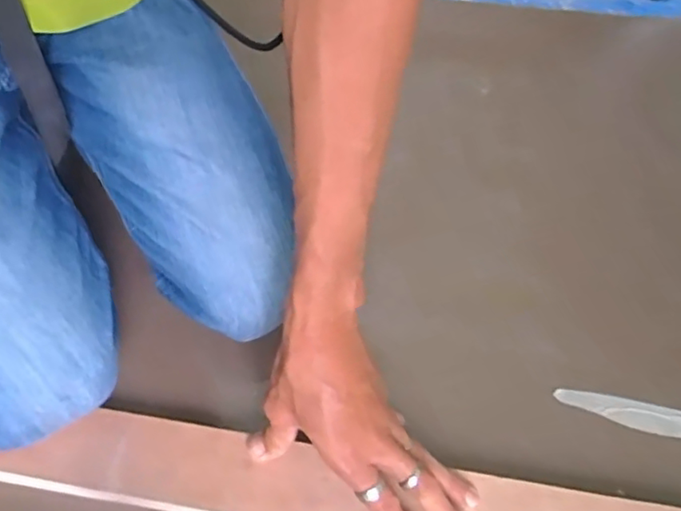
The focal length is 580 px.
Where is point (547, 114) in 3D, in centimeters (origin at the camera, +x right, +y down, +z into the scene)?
(25.3, -18.0, 74.5)

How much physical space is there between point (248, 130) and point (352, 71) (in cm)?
16.7

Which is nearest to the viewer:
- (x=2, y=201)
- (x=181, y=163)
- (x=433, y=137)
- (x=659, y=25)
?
(x=2, y=201)

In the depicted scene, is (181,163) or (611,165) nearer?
(181,163)

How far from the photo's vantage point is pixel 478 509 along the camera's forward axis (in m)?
0.44

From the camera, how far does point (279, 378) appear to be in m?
0.40

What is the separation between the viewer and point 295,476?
17.33 inches

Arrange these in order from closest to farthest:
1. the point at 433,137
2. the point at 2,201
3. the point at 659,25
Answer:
the point at 2,201
the point at 433,137
the point at 659,25

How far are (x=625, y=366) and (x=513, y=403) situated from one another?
0.340 feet

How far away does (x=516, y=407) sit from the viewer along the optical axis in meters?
0.53

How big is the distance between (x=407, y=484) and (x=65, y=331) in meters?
0.24

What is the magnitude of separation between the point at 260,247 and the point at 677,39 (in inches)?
33.69

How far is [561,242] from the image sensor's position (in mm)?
631

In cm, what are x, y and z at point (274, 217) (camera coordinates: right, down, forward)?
(-5.3, -3.1, 44.8)

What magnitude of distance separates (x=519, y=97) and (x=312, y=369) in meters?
0.54

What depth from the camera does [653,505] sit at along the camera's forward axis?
47.0 centimetres

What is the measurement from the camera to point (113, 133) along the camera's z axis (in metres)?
0.41

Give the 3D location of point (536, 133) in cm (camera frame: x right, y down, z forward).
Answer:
(23.2, -15.2, 72.2)

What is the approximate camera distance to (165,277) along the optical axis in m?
0.47

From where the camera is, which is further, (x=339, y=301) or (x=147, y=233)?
(x=147, y=233)

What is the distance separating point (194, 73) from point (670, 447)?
1.525 feet

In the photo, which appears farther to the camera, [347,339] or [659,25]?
[659,25]

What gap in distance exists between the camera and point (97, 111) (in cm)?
41.2
